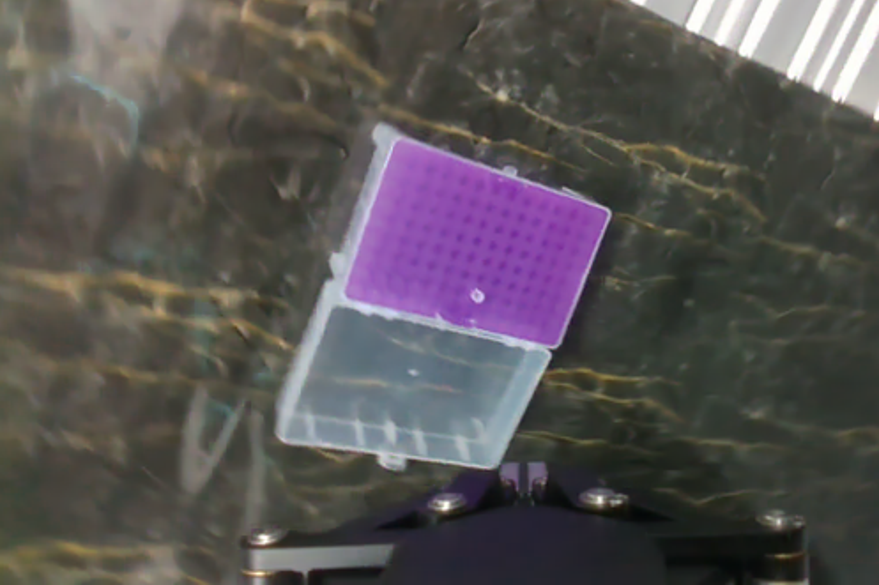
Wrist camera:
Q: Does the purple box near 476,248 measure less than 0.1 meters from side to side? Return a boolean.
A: true
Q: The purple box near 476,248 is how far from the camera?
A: 15.6 inches
